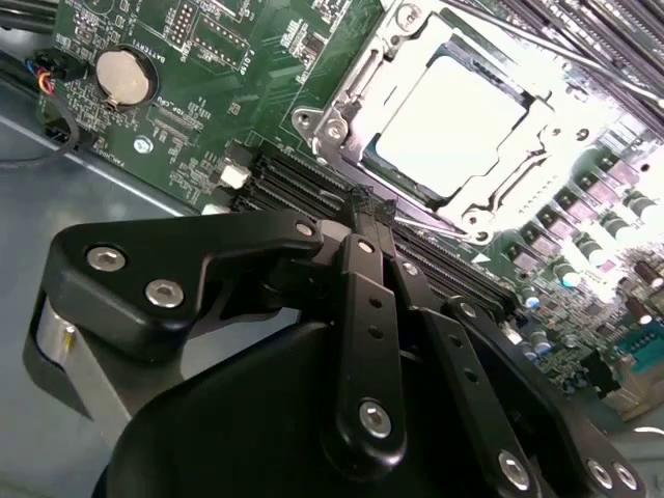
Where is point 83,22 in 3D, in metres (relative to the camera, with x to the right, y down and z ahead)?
(-0.091, -0.083, 0.150)

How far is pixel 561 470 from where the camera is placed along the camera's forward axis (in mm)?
79

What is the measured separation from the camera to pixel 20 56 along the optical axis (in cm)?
17.2

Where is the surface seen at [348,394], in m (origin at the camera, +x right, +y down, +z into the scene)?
(0.003, 0.023, 0.064)

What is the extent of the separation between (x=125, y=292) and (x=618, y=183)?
0.179 metres

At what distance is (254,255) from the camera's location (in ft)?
0.320

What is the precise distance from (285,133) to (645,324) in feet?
0.655

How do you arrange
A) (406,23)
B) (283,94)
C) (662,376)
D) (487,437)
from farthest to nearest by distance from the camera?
(662,376), (283,94), (406,23), (487,437)

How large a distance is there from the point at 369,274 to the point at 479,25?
9.8cm

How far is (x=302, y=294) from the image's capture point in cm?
11.0

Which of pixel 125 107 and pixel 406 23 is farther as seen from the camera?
pixel 125 107

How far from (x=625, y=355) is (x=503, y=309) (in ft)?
0.249

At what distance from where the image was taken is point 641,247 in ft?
0.601

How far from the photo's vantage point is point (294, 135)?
167 mm

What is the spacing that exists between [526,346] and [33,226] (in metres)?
0.233

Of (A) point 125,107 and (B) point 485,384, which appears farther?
(A) point 125,107

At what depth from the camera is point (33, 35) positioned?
167mm

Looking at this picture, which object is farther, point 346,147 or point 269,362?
point 346,147

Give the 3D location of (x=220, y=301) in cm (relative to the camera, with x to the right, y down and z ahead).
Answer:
(-2.5, 1.3, 9.5)

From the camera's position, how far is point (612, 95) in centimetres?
15.0

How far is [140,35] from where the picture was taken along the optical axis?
0.496 feet

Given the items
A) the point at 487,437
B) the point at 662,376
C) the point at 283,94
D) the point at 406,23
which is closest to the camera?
the point at 487,437

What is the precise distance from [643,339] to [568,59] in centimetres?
14.8
